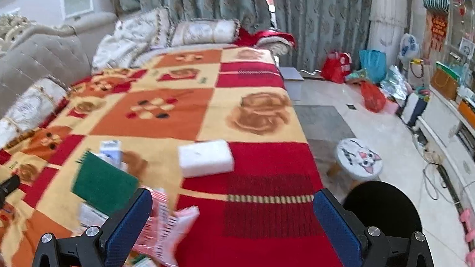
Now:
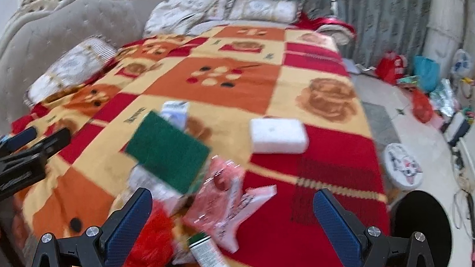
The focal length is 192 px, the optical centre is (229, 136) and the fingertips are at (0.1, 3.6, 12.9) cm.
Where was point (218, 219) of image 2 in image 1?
[154, 241]
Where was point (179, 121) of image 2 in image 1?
[113, 158]
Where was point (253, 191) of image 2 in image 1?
[179, 213]
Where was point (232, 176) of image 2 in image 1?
[159, 202]
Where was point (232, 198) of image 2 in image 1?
[162, 221]
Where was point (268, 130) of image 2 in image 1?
[194, 155]
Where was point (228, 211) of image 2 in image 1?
[161, 233]
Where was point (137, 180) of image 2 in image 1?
[86, 215]
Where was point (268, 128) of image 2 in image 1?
[194, 154]
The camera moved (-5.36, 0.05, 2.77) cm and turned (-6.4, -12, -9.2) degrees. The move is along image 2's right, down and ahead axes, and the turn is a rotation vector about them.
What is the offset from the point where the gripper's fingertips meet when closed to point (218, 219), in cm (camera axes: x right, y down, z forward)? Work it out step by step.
Same point in image 1: (154, 241)
Lens distortion: too large to triangulate
Depth by eye ~ 20.0 cm
Right of the camera ~ -1.2 cm
Down from the camera ~ 9.2 cm
Offset = (right, down, depth) - fingertips = (-1.2, 9.2, 20.0) - (0.1, 3.6, 12.9) = (-1.3, 5.6, 7.1) cm
Between the fingers? no
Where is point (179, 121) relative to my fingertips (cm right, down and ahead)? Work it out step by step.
Same point in image 1: (113, 158)
Lens distortion: too large to triangulate
Depth by eye ~ 27.6 cm
Right of the camera ~ -7.4 cm
Down from the camera ~ -2.2 cm
Offset = (right, down, depth) - fingertips = (-7.4, -2.2, 27.6) - (0.1, 3.6, 12.9) = (-7.5, -5.8, 14.7) cm
Between the fingers? no
